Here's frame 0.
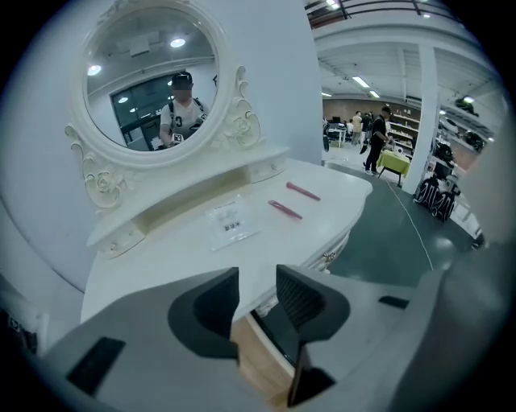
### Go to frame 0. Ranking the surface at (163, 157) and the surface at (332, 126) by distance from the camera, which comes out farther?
The surface at (332, 126), by depth.

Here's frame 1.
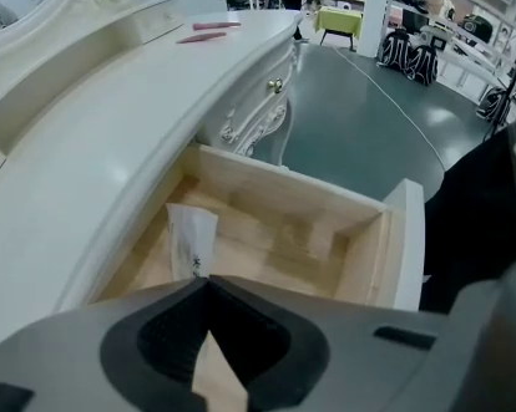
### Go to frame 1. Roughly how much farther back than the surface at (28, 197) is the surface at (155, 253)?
It's 118 mm deeper.

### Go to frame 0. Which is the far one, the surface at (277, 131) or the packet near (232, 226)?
The surface at (277, 131), by depth.

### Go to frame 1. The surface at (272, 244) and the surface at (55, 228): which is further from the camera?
That's the surface at (272, 244).

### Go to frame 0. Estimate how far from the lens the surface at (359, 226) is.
The camera is 1067 mm from the surface at (359, 226).

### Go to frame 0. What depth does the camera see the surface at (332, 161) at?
Estimated at 2843 mm.

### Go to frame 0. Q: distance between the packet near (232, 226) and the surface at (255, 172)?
Roughly 212 mm.

